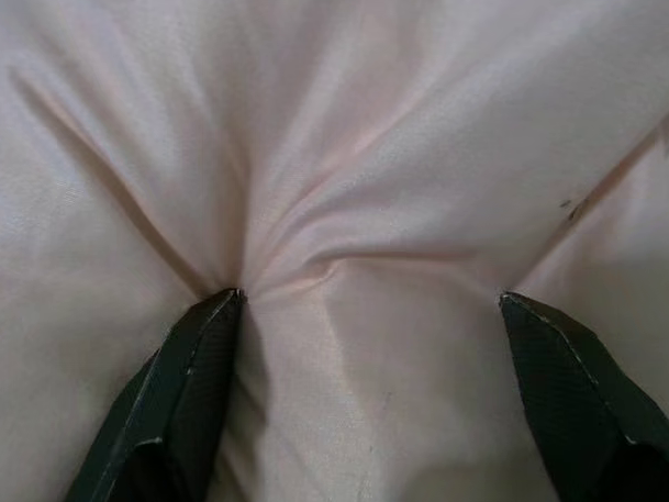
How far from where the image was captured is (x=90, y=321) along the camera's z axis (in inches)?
3.38

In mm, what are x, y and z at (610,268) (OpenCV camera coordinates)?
(64, 4, 103)

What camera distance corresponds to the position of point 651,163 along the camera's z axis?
9.7cm

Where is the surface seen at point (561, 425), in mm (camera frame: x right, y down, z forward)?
(41, 31, 80)

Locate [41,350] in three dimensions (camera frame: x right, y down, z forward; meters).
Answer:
(-0.052, 0.018, 0.081)

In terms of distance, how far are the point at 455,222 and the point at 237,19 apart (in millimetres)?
59

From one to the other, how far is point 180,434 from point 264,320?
0.102 feet

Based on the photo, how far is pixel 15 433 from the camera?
7.6 centimetres

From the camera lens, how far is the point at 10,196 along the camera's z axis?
8.5cm

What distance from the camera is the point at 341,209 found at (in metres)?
0.094

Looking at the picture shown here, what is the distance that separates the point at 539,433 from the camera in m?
0.086

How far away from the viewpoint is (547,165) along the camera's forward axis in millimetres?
94

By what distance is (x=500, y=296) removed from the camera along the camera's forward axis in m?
0.106

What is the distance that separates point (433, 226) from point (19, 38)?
93 millimetres

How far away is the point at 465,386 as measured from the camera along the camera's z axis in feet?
0.307

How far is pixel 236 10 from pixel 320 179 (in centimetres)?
3.8

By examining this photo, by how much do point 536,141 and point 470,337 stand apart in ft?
0.143

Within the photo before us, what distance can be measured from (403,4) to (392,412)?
83 millimetres
